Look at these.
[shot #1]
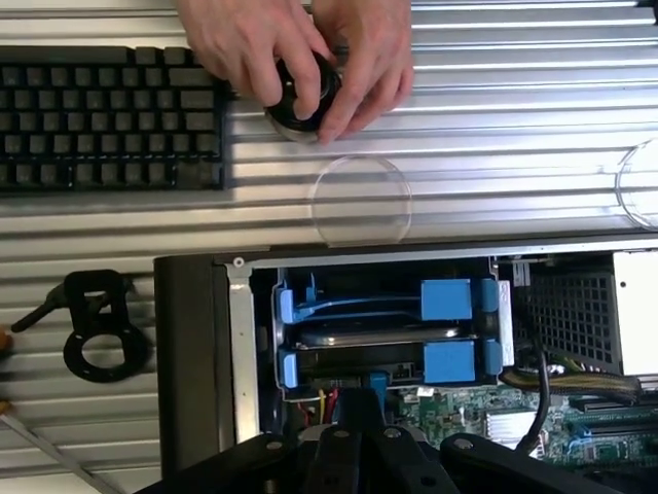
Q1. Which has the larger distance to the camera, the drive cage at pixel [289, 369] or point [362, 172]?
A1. point [362, 172]

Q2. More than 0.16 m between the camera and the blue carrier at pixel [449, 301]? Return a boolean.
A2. true

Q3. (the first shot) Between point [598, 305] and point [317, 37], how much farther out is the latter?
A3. 0.094 m

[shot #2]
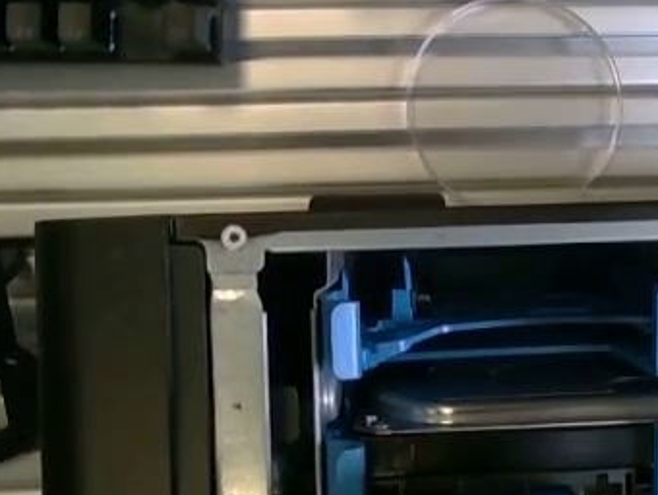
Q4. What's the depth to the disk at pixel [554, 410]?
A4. 0.172 m

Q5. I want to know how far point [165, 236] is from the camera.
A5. 0.156 m

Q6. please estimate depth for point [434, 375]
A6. 0.192 m

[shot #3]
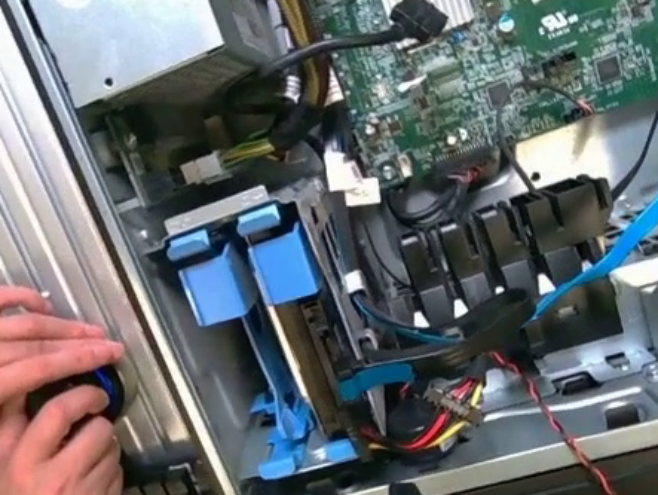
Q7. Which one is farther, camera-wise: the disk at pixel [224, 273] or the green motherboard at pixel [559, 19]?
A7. the green motherboard

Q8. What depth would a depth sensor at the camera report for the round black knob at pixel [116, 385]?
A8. 0.404 m

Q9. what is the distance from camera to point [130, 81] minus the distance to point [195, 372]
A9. -0.035 m

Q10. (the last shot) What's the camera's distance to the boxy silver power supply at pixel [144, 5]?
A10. 0.207 m

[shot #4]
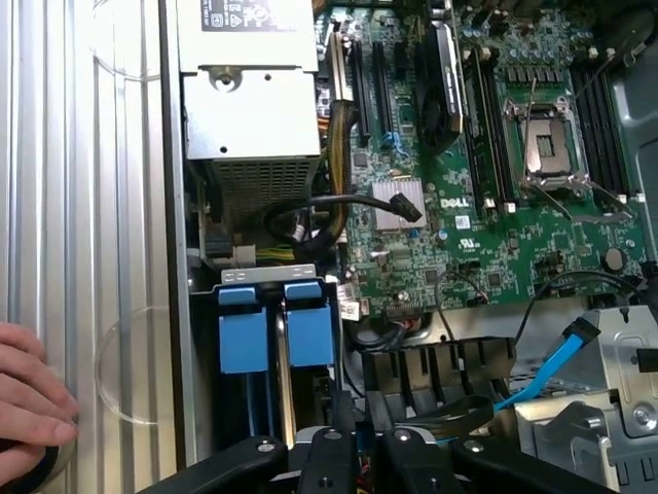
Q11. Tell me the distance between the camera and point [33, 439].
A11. 0.258 m

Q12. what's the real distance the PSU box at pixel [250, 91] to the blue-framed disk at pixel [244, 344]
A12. 0.120 m

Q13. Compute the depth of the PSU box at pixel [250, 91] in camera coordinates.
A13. 0.194 m

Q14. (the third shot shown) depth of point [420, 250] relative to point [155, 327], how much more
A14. 0.062 m

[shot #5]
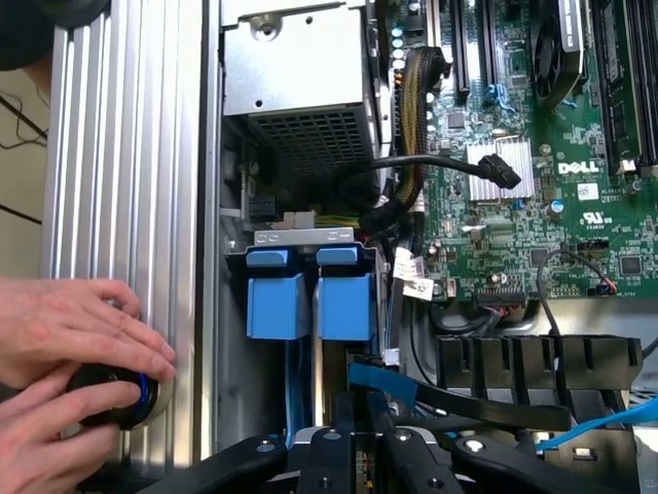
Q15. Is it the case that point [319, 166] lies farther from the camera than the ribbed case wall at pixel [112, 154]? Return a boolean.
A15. false

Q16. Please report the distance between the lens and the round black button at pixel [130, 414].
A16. 0.315 m

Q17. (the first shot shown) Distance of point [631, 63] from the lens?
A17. 0.396 m

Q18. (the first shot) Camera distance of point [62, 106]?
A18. 0.334 m

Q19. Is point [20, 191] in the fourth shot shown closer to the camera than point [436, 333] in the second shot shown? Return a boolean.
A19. false

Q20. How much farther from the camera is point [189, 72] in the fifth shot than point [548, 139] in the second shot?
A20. 0.063 m

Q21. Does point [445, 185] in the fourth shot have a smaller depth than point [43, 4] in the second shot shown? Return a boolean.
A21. false

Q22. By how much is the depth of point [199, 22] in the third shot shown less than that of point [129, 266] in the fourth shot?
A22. 0.130 m

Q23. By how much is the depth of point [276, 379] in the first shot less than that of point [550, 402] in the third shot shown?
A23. 0.072 m

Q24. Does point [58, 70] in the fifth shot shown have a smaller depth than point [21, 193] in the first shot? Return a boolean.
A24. false

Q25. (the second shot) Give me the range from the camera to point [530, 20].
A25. 0.321 m

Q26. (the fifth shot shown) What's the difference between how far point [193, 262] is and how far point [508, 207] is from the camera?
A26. 0.067 m

